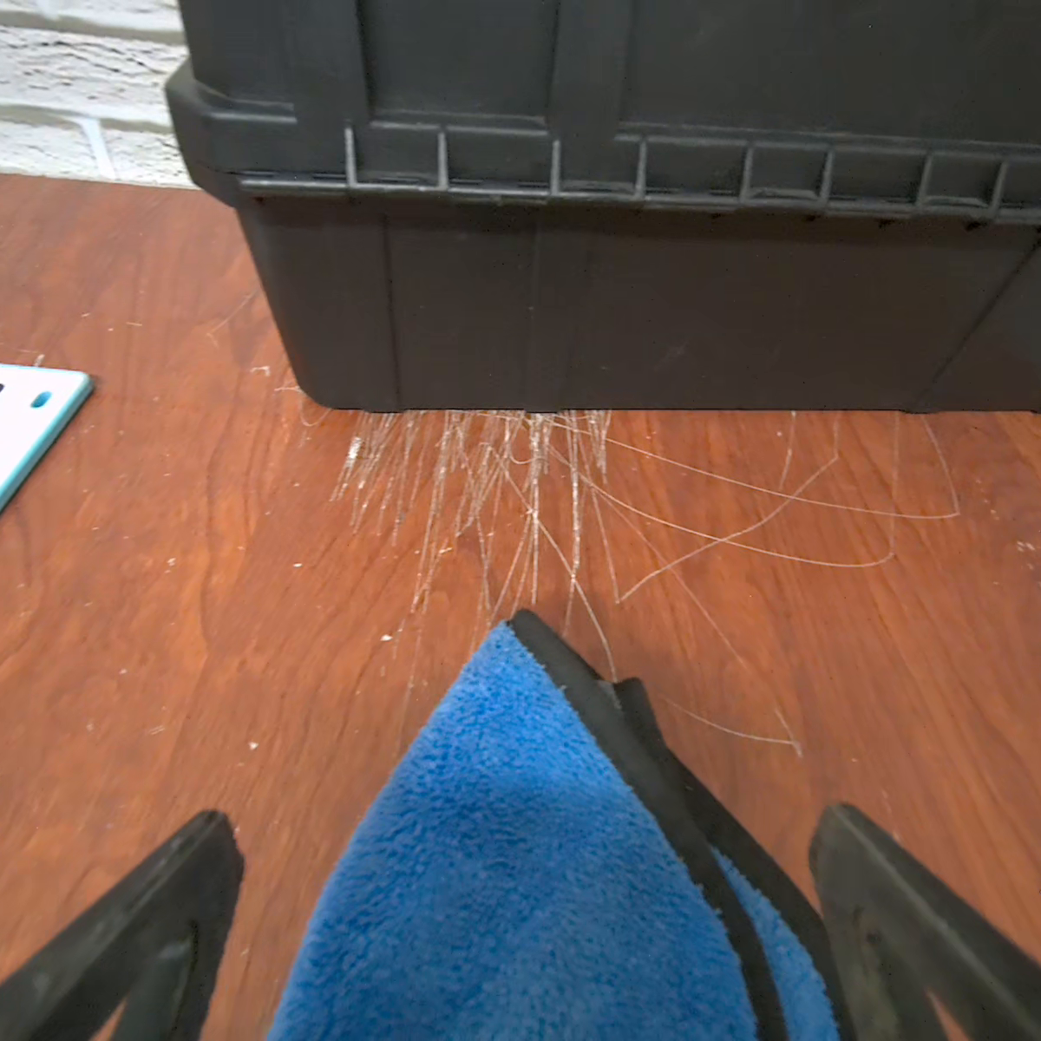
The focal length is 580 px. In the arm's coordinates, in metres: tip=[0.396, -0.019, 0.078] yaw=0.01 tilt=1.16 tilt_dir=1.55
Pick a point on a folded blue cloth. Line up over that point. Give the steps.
Folded blue cloth: at (474, 900)
Where the gripper would land: (518, 899)
Gap right in the picture ≈ -0.010 m
Gap up in the picture ≈ -0.001 m
Picture right, in the arm's axes = (cos(yaw), sin(yaw)) = (cos(0.01), sin(0.01)) = (1.000, 0.010)
Picture up, in the arm's axes = (-sin(yaw), cos(yaw)) = (-0.010, 1.000)
Move = gap right × picture right + gap up × picture up = -0.010 × (1.000, 0.010) + (-0.001) × (-0.010, 1.000) = (-0.010, -0.001) m
Goal = tip + move = (0.396, -0.019) + (-0.010, -0.001) = (0.386, -0.020) m
Distance to move = √((-0.010)² + (-0.001)²) = 0.010 m
Lined up before the move (within 0.02 m)? 0.010 < 0.02, so yes
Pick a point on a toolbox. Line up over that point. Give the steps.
Toolbox: at (717, 270)
Where the gripper would land: (518, 899)
Gap right in the picture ≈ 0.060 m
Gap up in the picture ≈ 0.161 m
Picture right, in the arm's axes = (cos(yaw), sin(yaw)) = (cos(0.01), sin(0.01)) = (1.000, 0.010)
Picture up, in the arm's axes = (-sin(yaw), cos(yaw)) = (-0.010, 1.000)
Move = gap right × picture right + gap up × picture up = 0.060 × (1.000, 0.010) + 0.161 × (-0.010, 1.000) = (0.058, 0.162) m
Goal = tip + move = (0.396, -0.019) + (0.058, 0.162) = (0.454, 0.143) m
Distance to move = √(0.058² + 0.162²) = 0.172 m
Lined up before the move (within 0.02 m)? 0.172 ≥ 0.02, so no
